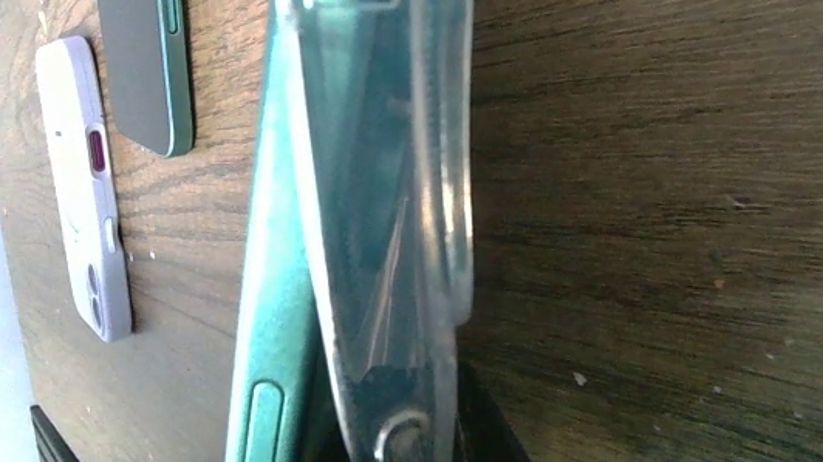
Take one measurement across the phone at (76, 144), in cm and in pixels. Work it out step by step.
Real size: about 14.8 cm
Opposite edges: (60, 38), (108, 341)
Size in pixels = sqrt((108 - 60)^2 + (341 - 38)^2) = 307 px
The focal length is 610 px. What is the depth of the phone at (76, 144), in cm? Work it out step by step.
Distance from the camera = focal length * real size / size in pixels = 610 * 14.8 / 307 = 29.4 cm
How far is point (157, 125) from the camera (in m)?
0.210
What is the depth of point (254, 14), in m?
0.163
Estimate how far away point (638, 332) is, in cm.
9.2
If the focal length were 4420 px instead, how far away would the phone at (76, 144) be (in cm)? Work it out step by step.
Distance from the camera = focal length * real size / size in pixels = 4420 * 14.8 / 307 = 213.1 cm
